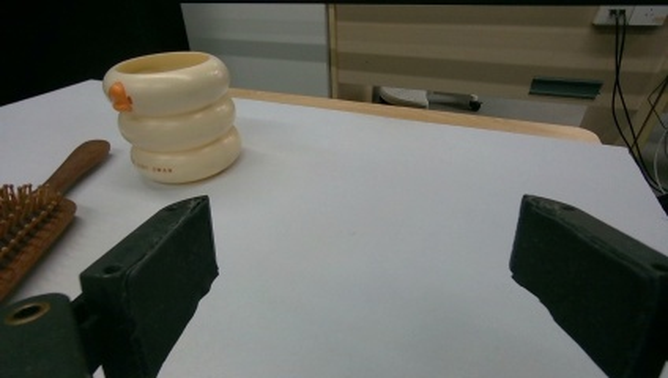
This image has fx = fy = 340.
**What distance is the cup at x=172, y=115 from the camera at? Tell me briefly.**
About 279 mm from the camera.

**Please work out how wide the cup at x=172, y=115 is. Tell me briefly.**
About 96 mm, judging by the image.

